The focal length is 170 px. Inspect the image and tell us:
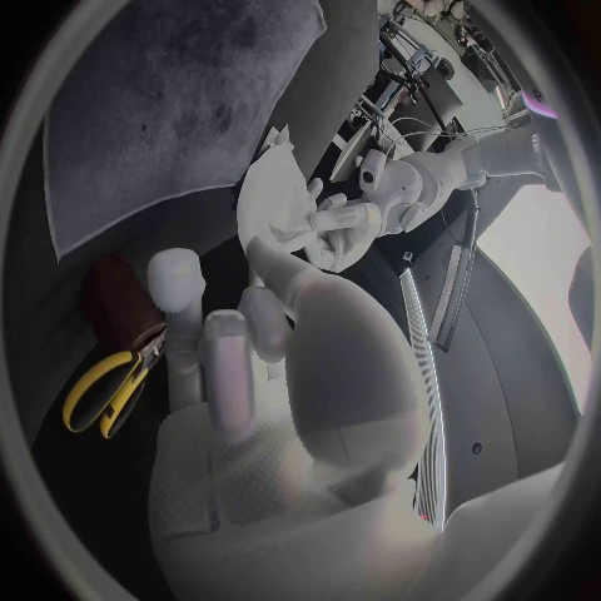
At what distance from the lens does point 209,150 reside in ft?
0.602

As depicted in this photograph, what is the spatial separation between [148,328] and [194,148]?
0.185 m

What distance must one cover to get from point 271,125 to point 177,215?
0.218m

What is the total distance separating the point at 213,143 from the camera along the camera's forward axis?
0.180m

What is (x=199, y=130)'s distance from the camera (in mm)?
148

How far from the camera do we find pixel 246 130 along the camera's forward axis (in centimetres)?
21.3

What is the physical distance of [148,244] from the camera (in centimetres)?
18.3

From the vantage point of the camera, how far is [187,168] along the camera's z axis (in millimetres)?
170

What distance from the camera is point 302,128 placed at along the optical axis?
13.58 inches

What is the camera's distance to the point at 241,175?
11.19 inches

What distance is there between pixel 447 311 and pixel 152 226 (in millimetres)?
902

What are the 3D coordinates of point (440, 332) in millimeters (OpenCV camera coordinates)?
(594, 106, 538)

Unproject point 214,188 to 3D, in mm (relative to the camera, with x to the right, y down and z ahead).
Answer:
(-141, -156, 247)

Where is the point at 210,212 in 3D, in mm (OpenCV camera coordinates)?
(-161, -134, 279)

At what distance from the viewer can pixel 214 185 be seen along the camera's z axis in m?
0.241

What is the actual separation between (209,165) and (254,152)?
0.108m
